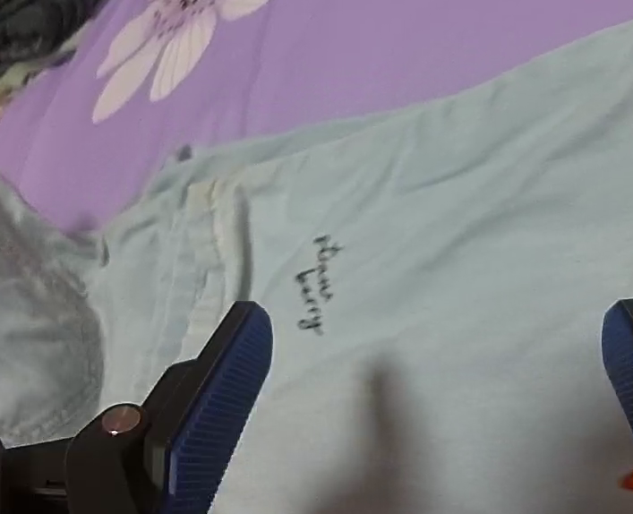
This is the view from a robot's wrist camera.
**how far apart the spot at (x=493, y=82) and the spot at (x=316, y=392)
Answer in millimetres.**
128 millimetres.

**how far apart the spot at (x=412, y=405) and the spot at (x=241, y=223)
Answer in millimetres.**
116 millimetres.

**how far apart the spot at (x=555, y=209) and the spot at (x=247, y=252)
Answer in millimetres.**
132 millimetres.

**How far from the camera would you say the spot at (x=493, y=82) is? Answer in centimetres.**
18.4 centimetres.

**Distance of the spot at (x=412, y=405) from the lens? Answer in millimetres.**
172 millimetres.

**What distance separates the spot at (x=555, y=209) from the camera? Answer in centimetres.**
16.6 centimetres.

